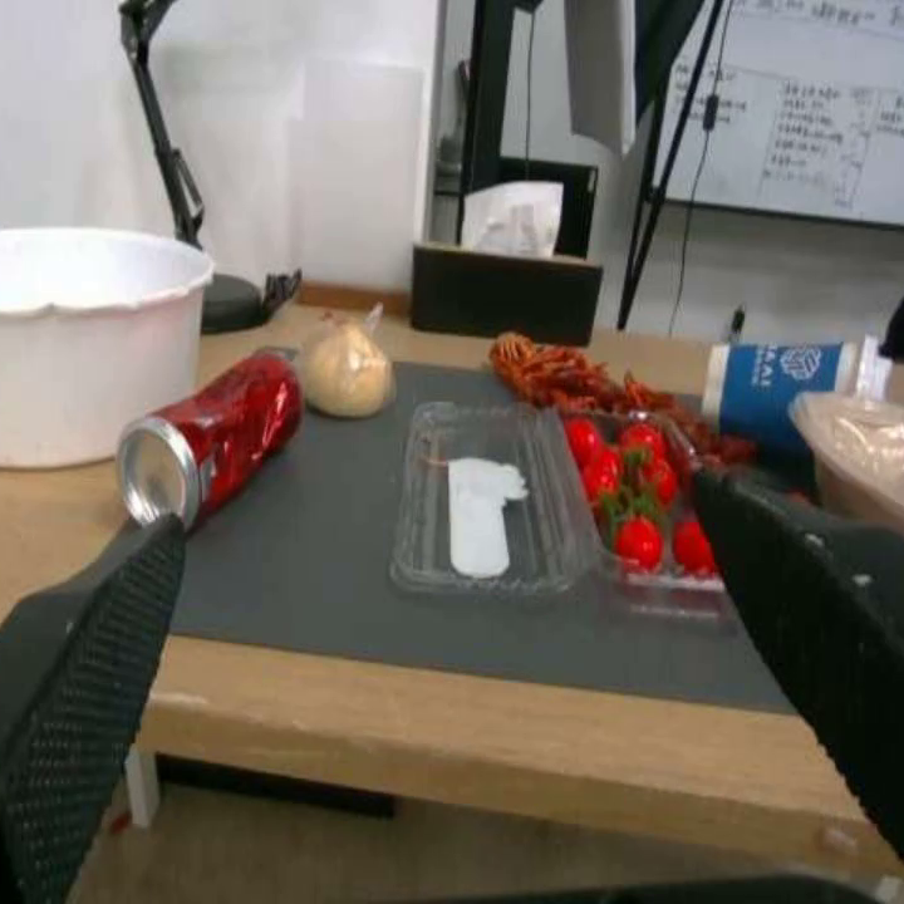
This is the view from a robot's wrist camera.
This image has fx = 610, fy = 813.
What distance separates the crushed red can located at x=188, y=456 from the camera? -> Its depth is about 34 cm.
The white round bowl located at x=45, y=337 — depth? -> Roughly 37 cm from the viewpoint.
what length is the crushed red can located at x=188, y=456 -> 14 cm or so.
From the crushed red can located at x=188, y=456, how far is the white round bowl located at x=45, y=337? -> Looks like 12 cm.
